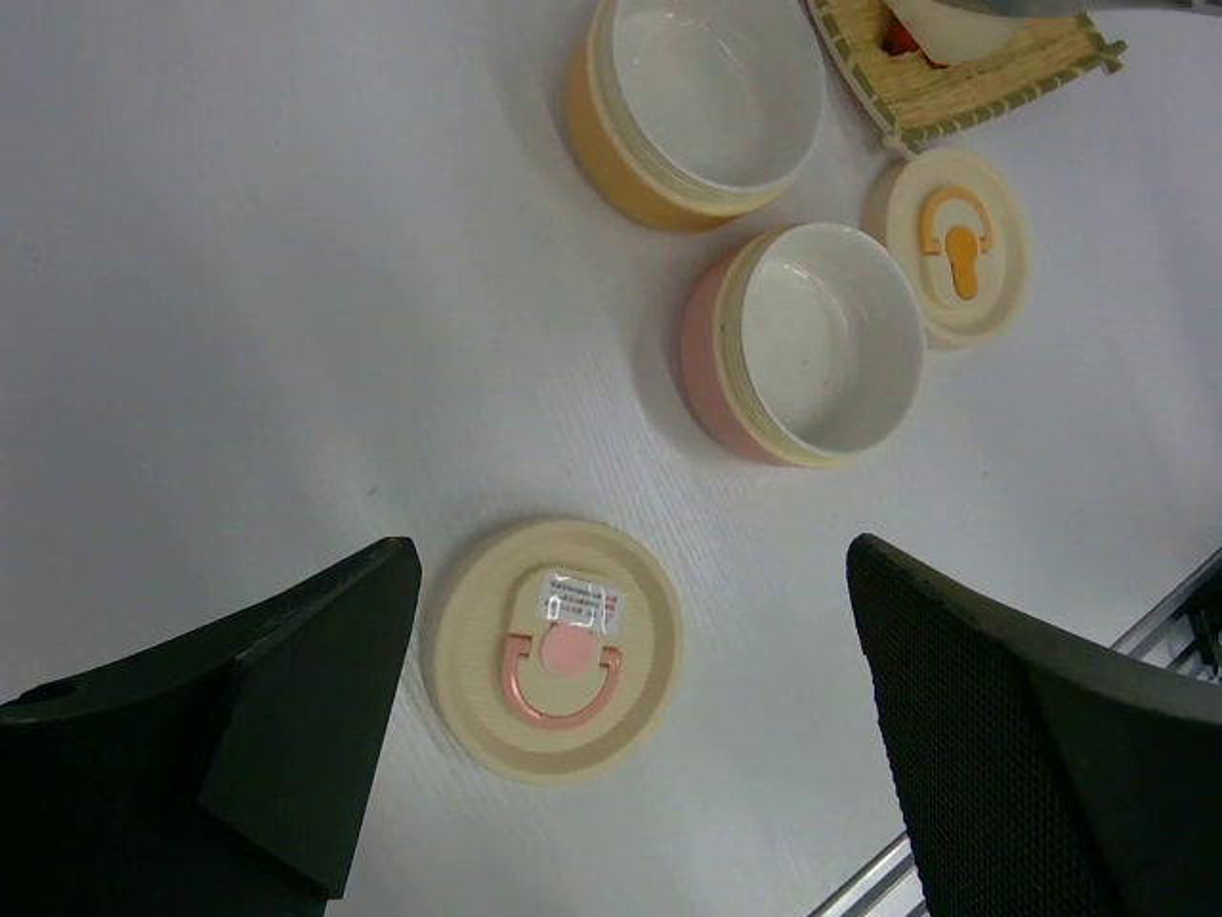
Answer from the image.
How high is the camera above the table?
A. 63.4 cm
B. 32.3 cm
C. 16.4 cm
B
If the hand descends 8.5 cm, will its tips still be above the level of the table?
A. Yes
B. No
A
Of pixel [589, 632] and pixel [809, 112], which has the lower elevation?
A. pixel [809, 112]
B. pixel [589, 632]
B
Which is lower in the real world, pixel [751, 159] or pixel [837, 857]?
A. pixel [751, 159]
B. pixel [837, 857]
B
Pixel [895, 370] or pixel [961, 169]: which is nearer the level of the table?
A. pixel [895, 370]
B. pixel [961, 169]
B
